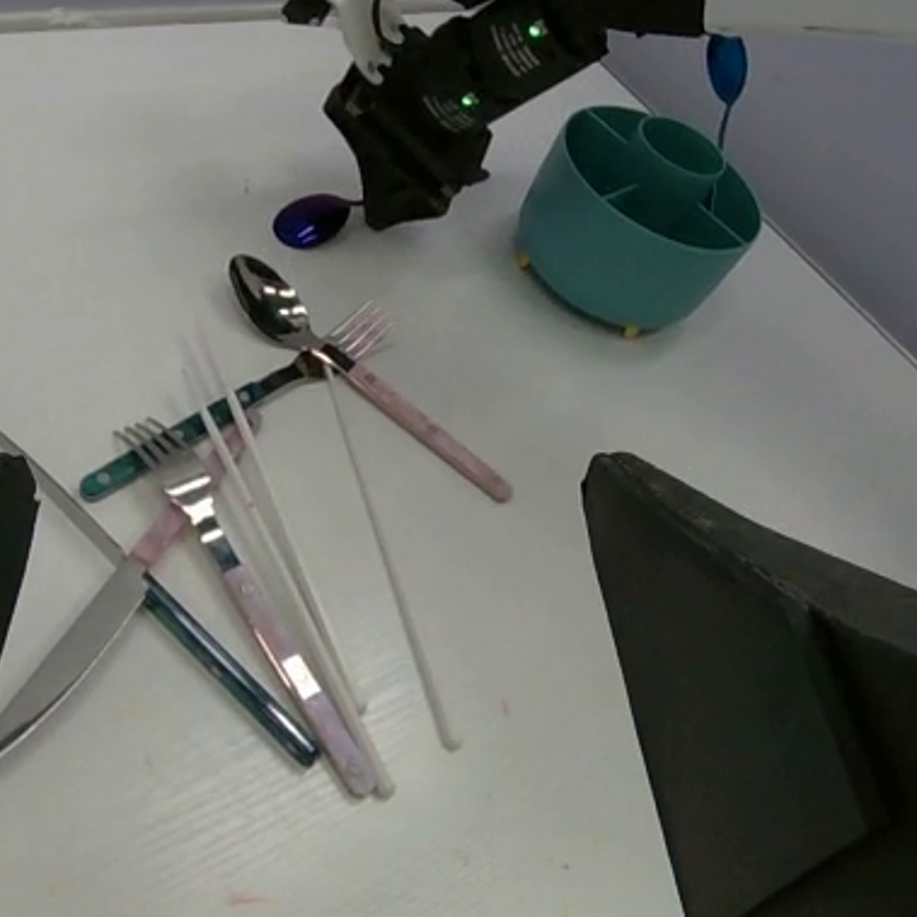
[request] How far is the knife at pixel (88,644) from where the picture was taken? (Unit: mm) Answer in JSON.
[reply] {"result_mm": 403}
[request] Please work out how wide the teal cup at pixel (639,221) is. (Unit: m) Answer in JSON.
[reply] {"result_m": 0.139}
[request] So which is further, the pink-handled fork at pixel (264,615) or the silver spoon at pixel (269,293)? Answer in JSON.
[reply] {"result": "silver spoon"}
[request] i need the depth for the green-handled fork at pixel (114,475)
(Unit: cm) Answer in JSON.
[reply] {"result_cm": 46.1}
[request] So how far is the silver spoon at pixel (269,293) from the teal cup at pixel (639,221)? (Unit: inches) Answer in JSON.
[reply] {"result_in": 10.4}
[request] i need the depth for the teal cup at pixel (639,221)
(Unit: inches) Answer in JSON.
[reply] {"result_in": 25.2}
